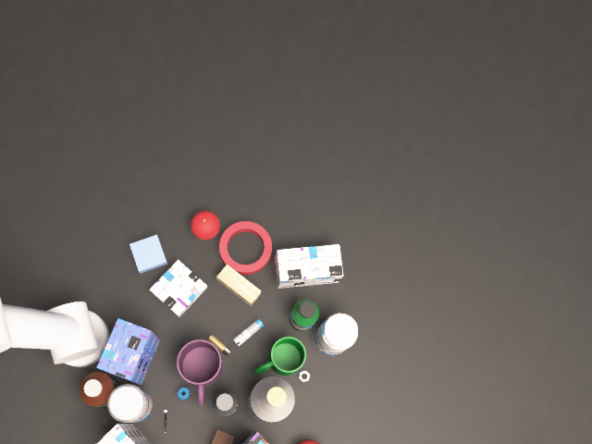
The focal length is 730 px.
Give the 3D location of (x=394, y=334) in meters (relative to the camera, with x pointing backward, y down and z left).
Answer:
(-1.480, 0.229, -0.201)

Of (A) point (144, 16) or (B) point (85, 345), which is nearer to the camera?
(B) point (85, 345)

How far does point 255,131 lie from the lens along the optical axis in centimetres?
157.4

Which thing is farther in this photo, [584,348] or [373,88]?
[373,88]

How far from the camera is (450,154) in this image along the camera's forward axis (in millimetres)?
1598

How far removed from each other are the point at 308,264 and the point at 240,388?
0.913ft

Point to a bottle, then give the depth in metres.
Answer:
(271, 400), 1.133 metres

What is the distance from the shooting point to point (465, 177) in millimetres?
1586

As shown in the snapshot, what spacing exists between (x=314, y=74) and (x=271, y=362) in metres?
0.652

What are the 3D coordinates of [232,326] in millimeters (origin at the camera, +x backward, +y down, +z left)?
(-1457, 211, 127)

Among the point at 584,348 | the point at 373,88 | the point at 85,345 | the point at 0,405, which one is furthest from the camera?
the point at 373,88

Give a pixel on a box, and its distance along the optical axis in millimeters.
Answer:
[129,351], 1275 millimeters

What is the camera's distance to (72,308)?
4.270 feet

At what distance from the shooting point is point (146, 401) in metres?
1.309

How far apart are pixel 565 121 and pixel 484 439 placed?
0.730 meters

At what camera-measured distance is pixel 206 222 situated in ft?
4.770

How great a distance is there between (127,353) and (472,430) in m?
0.693

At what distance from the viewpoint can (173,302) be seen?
4.697ft

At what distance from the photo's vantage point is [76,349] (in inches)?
50.30

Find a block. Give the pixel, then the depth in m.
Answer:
(239, 285), 1.444 m
